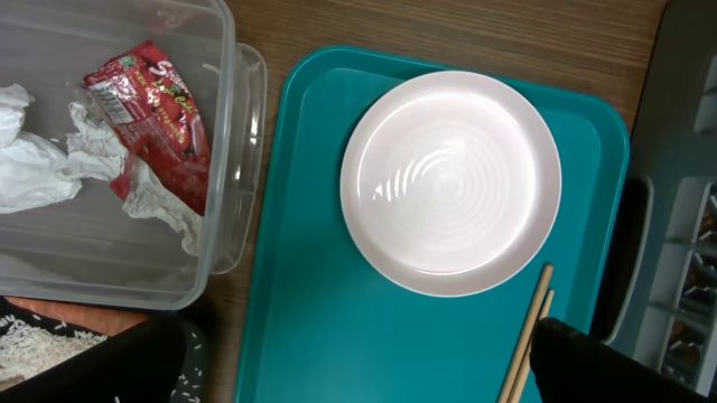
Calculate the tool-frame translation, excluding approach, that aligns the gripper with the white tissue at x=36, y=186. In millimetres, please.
249 mm left; 39 mm down

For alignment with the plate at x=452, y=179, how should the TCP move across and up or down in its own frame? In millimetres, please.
80 mm right; 49 mm down

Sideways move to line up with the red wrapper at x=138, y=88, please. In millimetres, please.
166 mm left

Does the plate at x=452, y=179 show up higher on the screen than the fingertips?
yes

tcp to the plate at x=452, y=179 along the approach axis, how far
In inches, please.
approx. 8.8 in

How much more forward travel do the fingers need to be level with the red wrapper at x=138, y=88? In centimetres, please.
approx. 21.0 cm

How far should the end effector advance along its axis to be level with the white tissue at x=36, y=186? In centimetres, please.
approx. 18.4 cm

